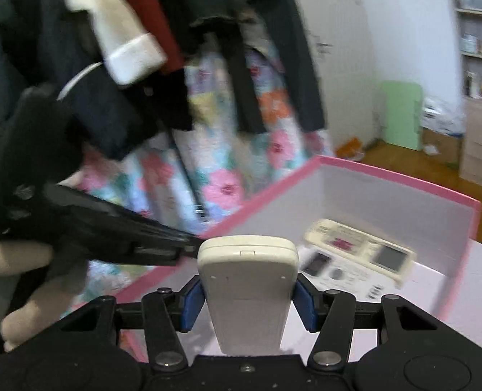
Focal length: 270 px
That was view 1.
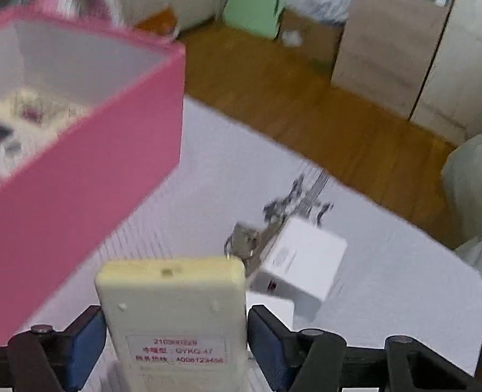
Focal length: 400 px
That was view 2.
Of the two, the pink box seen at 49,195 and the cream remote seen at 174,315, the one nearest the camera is the cream remote.
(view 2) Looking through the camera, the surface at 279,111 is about 177.3 cm away.
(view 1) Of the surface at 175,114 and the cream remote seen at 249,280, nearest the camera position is the cream remote seen at 249,280.
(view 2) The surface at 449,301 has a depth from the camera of 29.5 cm.
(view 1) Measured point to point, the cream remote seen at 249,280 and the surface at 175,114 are 68.3 cm apart.
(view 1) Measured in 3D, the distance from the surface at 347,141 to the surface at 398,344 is 164.0 cm.
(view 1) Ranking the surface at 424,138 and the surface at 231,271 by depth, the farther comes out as the surface at 424,138.
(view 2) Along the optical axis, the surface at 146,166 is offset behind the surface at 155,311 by 18.1 cm.
